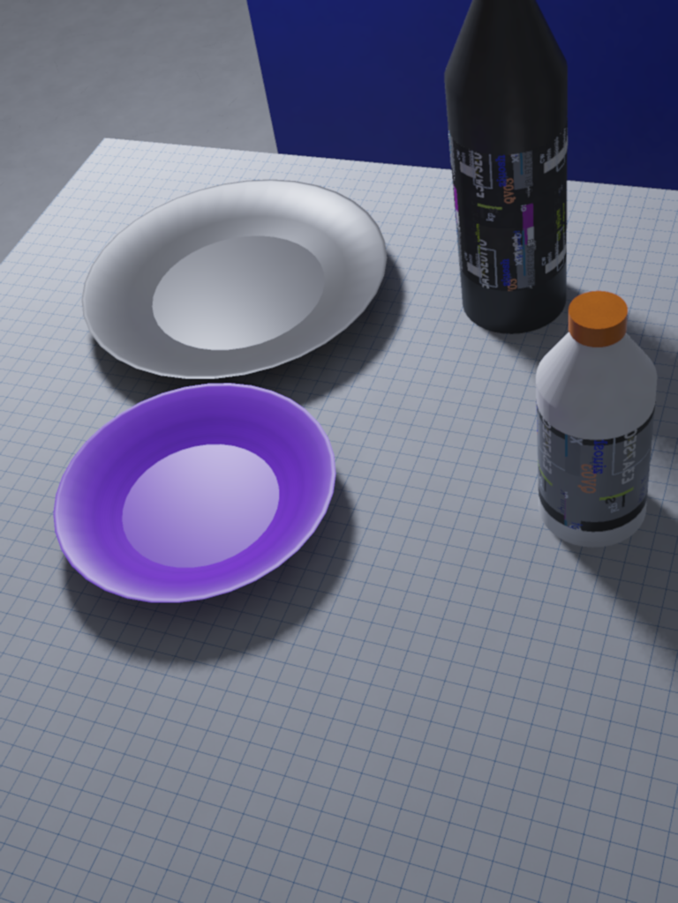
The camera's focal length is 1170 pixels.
Query: Figure out the depth difference between the surface at (546, 268) and the closer bottle at (595, 426)
(1) 3.3 inches
(2) 31.0 inches
(3) 6.9 inches
(4) 14.7 inches
Result: 3
Query: Looking at this photo, would you say the plate at (194, 493) is nearer to the camera than the surface at (581, 436)?
(1) Yes
(2) No
Result: 2
Query: Let me know the depth of the surface at (319, 298).
(1) 35.0 inches
(2) 20.2 inches
Result: 1
Query: Which of the surface at (305, 150) and the surface at (296, 216) is at the greater distance from the camera?
(1) the surface at (305, 150)
(2) the surface at (296, 216)
Result: 1
Query: does the surface at (197, 138) sit further than 39 inches away from the lens
(1) Yes
(2) No
Result: 1
